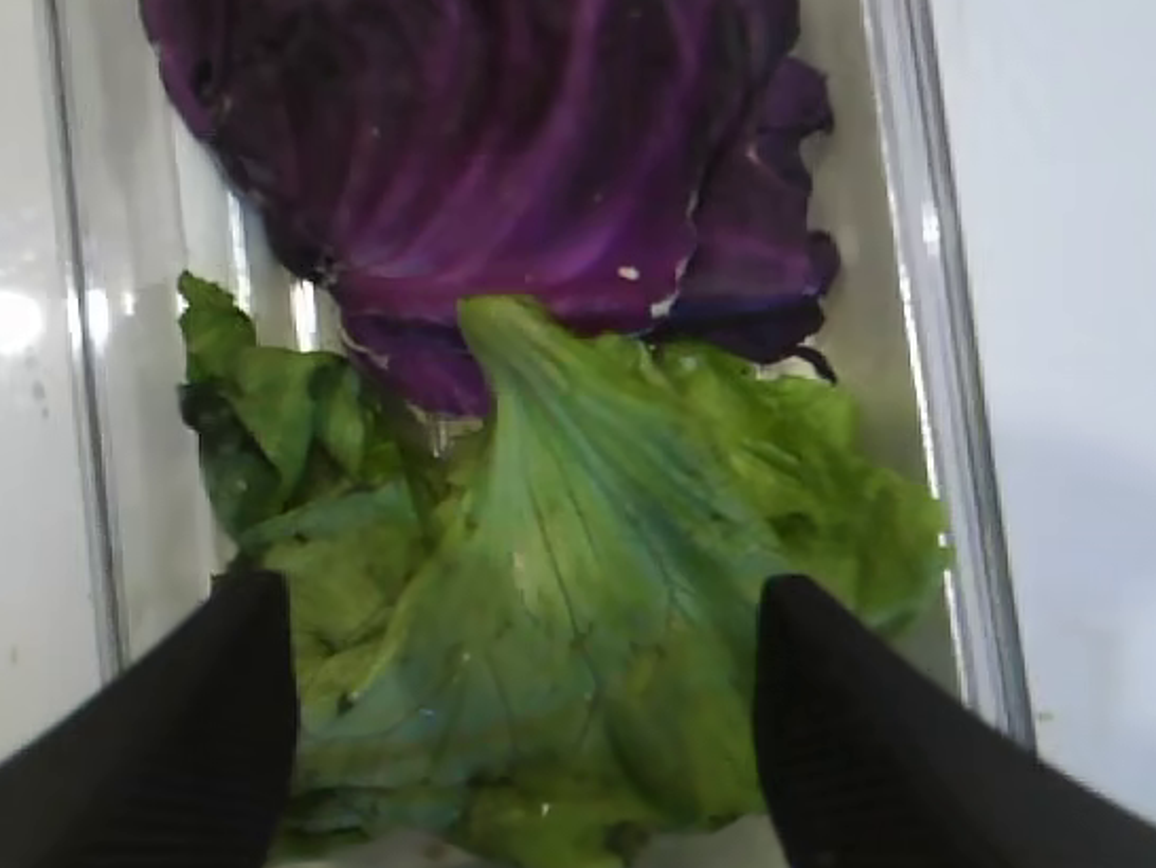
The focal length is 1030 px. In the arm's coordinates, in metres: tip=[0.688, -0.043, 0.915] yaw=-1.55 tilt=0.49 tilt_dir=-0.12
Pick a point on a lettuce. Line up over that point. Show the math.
Lettuce: pixel (583, 591)
Spot straight below the gripper: (498, 599)
Gap right in the image ≈ 0.014 m
Gap up in the image ≈ 0.002 m
Image right, in the arm's axes = (cos(yaw), sin(yaw)) = (cos(-1.55), sin(-1.55)) = (0.021, -1.000)
Image up, in the arm's axes = (-sin(yaw), cos(yaw)) = (1.000, 0.021)
Move = gap right × image right + gap up × image up = 0.014 × (0.021, -1.000) + 0.002 × (1.000, 0.021) = (0.002, -0.014) m
Goal = tip + move = (0.688, -0.043) + (0.002, -0.014) = (0.690, -0.057) m
Distance to move = √(0.002² + (-0.014)²) = 0.014 m
Lined up already (within 0.02 m)? 0.014 < 0.02, so yes
